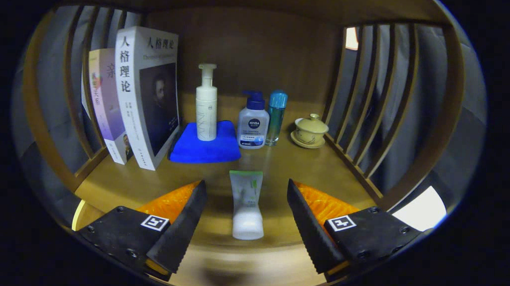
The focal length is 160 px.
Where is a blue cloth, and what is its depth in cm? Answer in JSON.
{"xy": [194, 151], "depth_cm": 28.7}
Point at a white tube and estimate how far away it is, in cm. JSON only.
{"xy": [250, 234], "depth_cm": 13.8}
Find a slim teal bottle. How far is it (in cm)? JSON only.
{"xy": [278, 96], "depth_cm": 31.7}
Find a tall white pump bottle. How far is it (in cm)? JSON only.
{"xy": [205, 91], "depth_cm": 30.1}
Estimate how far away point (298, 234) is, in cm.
15.6
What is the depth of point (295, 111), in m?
0.44
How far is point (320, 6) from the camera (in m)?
0.24
